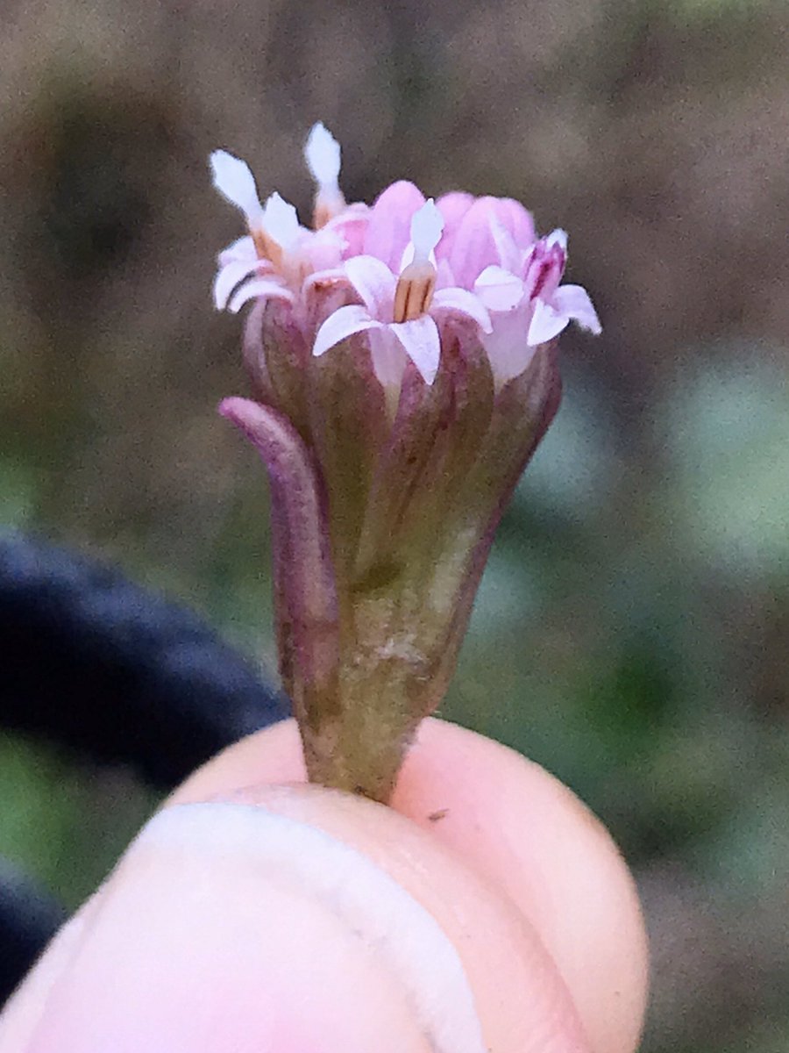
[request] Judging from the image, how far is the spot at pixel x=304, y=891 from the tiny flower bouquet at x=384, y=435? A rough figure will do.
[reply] It comes to 16 millimeters.
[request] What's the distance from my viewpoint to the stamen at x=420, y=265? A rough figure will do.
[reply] Roughly 64 millimeters.
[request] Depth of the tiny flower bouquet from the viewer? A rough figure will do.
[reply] It's 67 millimeters away.
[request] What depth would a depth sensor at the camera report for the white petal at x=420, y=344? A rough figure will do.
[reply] That's 64 millimeters.
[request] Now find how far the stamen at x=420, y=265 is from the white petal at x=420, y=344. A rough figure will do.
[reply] roughly 3 millimeters
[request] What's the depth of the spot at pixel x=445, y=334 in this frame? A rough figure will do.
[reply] About 66 millimeters.
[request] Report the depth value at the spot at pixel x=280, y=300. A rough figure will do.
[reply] 67 millimeters, roughly.
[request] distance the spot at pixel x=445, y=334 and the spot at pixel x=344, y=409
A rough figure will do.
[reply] About 4 millimeters apart.
